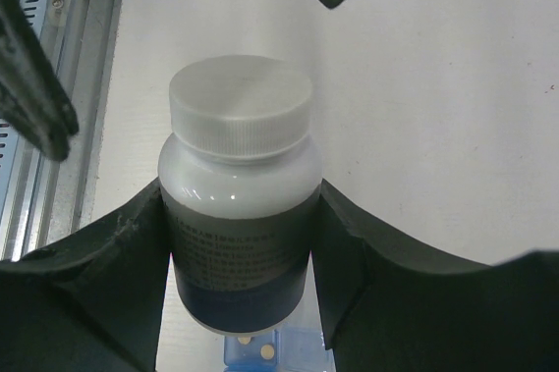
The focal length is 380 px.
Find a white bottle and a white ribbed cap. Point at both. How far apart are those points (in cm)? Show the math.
White bottle: at (241, 170), depth ≈ 9.9 cm
White ribbed cap: at (241, 107), depth ≈ 9.5 cm
Offset in the image plane ≈ 1.6 cm
Depth offset = 9.9 - 9.5 = 0.4 cm
Total distance = √(offset in the image plane² + depth offset²) = √(1.6² + 0.4²) = 1.6 cm
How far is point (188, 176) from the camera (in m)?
0.10
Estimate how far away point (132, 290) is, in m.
0.09
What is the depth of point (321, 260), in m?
0.12
